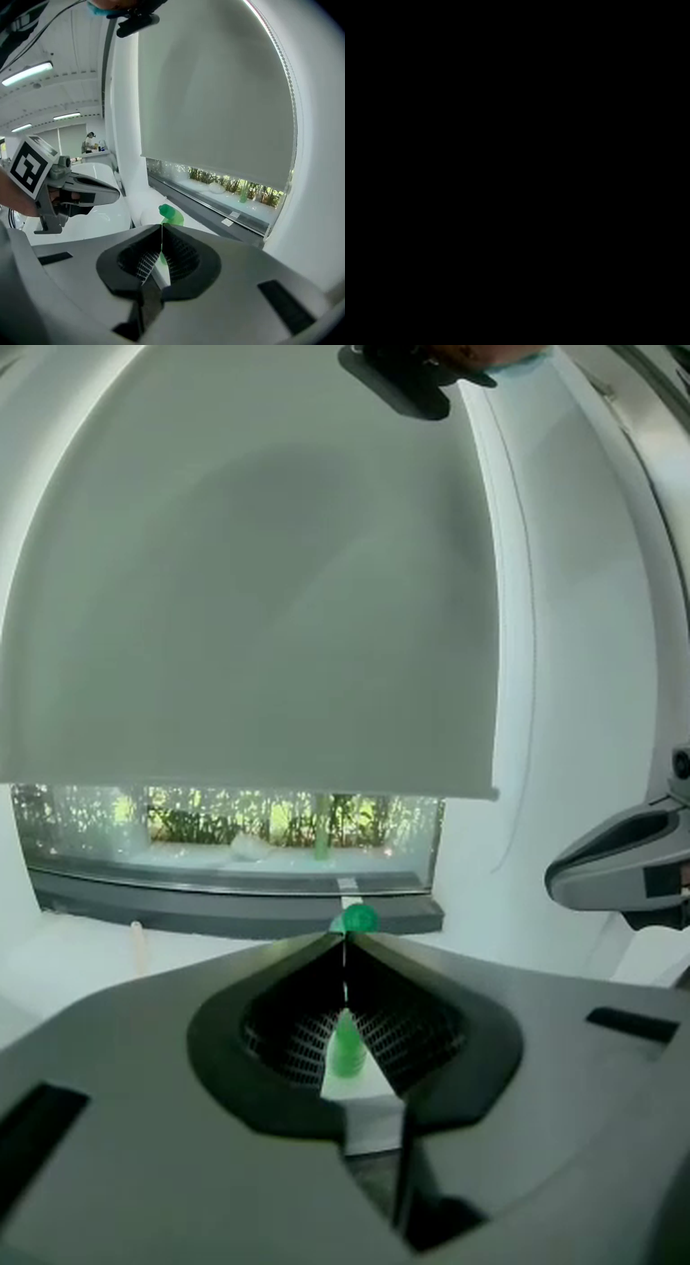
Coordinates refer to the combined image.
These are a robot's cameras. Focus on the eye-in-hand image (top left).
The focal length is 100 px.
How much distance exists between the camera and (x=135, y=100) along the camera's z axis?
0.657 m

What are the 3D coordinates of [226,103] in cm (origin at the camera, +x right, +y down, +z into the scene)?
(13.1, -16.2, 20.6)

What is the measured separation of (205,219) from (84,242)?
19.54 inches

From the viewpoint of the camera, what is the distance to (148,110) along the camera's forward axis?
1.774ft

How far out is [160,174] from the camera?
1149 mm

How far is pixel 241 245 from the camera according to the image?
5.8cm

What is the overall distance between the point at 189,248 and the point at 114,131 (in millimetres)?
840

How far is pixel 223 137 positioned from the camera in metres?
0.235

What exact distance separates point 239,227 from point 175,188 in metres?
0.506

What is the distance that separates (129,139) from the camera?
719 millimetres

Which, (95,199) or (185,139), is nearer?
(95,199)

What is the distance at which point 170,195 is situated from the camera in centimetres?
68.4

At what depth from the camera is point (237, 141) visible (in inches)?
8.22

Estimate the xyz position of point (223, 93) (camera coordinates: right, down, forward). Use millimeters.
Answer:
(129, -191, 202)

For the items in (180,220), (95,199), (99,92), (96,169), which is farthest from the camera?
(99,92)

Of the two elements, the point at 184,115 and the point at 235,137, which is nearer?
the point at 235,137

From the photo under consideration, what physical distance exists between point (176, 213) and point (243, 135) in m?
0.243
